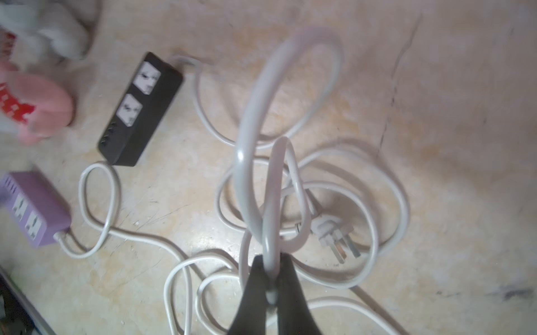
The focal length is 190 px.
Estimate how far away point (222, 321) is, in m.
0.24
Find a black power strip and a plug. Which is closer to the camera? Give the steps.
Black power strip: pixel (155, 81), depth: about 25.6 cm
Plug: pixel (332, 231), depth: about 19.5 cm
Compare the depths: 19.5 < 25.6
Closer: plug
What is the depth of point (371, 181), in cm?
20.2
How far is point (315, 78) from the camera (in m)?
0.23
